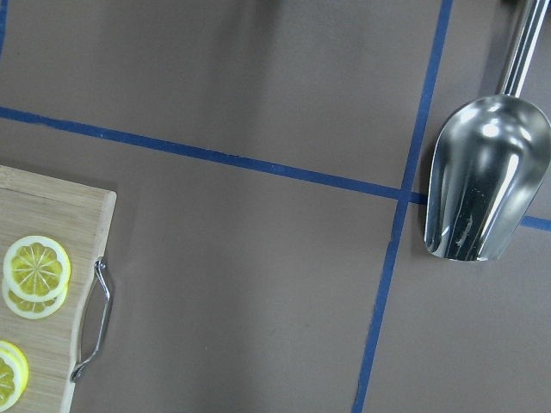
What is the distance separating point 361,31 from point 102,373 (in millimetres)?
403

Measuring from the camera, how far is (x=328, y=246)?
14.72 inches

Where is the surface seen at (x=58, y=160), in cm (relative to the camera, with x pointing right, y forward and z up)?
(-20.4, 37.2, 4.2)

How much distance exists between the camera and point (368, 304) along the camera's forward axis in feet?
1.231

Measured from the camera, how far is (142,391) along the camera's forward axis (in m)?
0.378

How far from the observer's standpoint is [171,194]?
373mm

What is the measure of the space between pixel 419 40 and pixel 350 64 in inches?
2.63

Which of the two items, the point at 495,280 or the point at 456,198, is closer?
the point at 456,198

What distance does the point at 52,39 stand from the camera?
1.211 ft

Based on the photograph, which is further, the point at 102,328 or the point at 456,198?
the point at 102,328

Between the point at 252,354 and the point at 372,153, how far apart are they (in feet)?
0.724

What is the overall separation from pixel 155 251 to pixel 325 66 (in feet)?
0.770

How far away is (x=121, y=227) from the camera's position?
0.374 m

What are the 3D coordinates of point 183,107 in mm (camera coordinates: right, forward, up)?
(-86, 370, 91)

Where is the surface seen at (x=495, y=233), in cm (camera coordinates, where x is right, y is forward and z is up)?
(19.3, 35.1, -2.5)

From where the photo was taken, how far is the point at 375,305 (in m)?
0.375

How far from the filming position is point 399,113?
1.212ft

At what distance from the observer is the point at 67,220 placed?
0.357 metres

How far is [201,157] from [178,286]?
12.3 centimetres

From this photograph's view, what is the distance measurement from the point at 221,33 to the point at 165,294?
24.9cm
